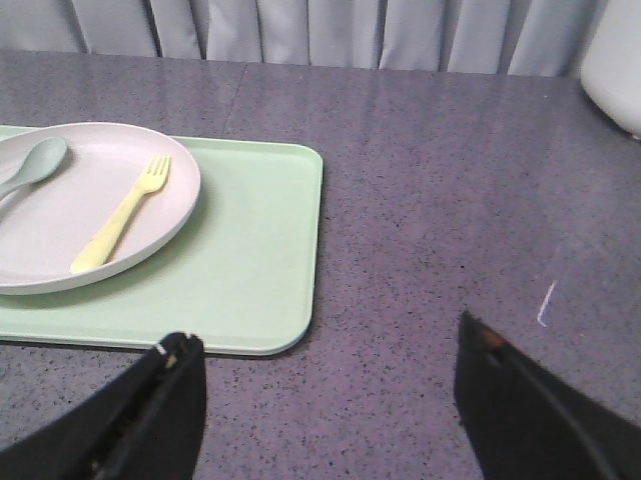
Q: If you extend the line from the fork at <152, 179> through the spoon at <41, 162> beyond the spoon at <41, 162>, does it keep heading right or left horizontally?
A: left
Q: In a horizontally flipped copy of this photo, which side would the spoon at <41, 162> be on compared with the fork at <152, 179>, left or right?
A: right
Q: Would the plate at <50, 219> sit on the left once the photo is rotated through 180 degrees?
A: no
